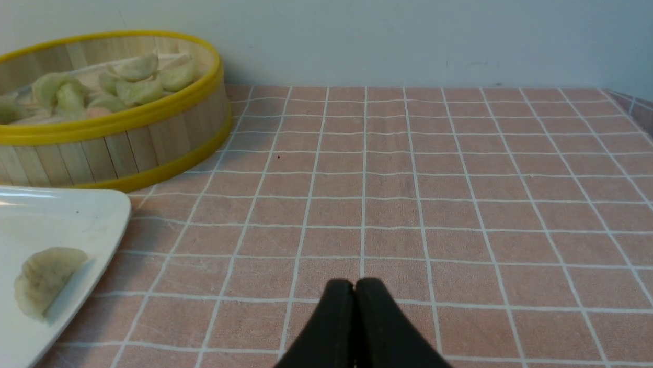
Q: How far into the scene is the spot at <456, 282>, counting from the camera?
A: Around 326 mm
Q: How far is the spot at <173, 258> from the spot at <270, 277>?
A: Around 78 mm
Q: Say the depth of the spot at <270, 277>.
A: Around 338 mm
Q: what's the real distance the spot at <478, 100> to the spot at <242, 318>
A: Around 397 mm
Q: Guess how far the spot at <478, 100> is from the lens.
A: Around 567 mm
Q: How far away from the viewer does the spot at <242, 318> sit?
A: Around 309 mm
